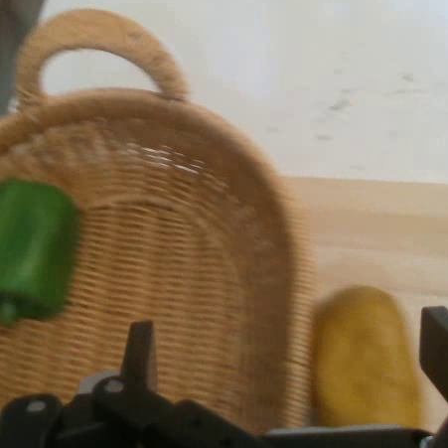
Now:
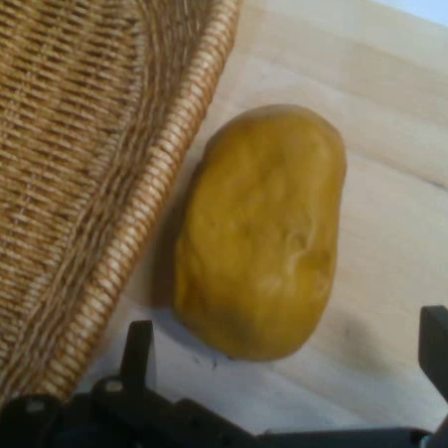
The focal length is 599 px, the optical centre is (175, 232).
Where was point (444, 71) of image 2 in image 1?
[443, 214]
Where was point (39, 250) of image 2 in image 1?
hidden
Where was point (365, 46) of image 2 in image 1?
[381, 213]
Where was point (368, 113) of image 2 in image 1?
[403, 261]
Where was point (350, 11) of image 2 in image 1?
[361, 191]
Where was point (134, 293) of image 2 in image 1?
hidden
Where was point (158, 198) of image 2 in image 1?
[309, 395]
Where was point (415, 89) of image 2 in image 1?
[428, 233]
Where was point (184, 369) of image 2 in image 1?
out of view
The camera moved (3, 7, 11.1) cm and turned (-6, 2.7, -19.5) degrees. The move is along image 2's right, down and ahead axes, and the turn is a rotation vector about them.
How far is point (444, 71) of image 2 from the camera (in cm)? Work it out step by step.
In image 1: (443, 214)
Lens distortion: small
With the camera's turn undone = (443, 214) rotated by (6, -2.7, 19.5) degrees = (412, 237)
Parallax in y = 237 - 71 = 166 px
Pixels from centre = 237 - 232 = 5 px
Depth = (focal length · move down - pixels from centre · move ahead) / parallax = (599 · 7 - 5 · 11.1) / 166 = (4193 - 55.5) / 166 = 4137.5 / 166 = 24.9 cm
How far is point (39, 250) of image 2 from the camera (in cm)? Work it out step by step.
In image 1: hidden, so can't triangulate
Depth ≈ 24.3 cm
